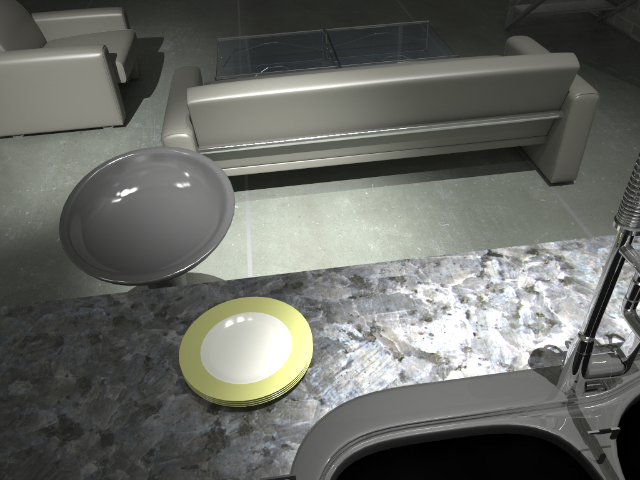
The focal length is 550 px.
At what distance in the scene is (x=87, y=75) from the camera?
3443 millimetres

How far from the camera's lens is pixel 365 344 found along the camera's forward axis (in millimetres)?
930

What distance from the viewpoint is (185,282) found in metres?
1.59

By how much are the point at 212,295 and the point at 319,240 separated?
1.68 meters

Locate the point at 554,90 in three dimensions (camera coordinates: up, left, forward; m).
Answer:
(0.71, -1.12, 2.64)

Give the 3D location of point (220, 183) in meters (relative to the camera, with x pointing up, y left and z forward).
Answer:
(0.15, 0.27, 1.51)

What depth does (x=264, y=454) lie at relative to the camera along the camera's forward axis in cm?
78

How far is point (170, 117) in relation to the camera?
8.56 feet

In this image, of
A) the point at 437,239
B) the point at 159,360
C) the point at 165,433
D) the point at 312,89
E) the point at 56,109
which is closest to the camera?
the point at 165,433

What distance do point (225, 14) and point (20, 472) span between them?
5477 millimetres

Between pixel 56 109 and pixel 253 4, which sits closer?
pixel 56 109

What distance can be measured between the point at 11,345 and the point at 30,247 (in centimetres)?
201

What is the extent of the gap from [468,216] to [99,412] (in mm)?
2270

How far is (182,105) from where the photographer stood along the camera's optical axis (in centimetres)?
270

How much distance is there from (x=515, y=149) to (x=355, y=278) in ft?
8.39

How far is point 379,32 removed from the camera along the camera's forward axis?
420 cm

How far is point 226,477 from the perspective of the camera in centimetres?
76

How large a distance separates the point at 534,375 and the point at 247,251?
1927 mm

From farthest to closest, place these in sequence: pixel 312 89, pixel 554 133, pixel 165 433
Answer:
pixel 554 133
pixel 312 89
pixel 165 433

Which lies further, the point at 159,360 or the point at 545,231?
the point at 545,231

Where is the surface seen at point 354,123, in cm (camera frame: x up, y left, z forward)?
(56, -17, 265)

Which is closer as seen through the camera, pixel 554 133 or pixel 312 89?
pixel 312 89

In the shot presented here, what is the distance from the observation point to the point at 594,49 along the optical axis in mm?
4446
